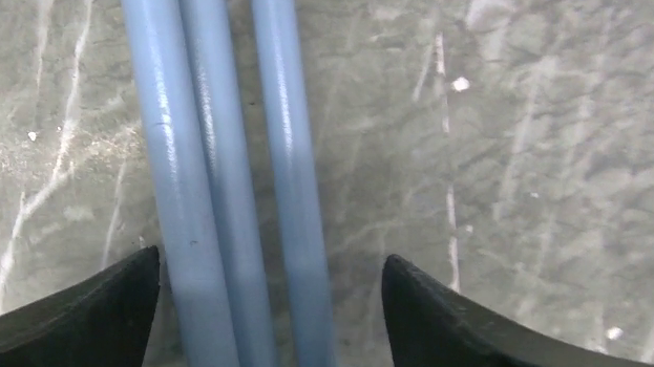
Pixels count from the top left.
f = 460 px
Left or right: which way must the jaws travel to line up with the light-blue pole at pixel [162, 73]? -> left
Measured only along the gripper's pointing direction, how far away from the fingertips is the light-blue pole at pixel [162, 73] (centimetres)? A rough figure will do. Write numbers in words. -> one centimetre
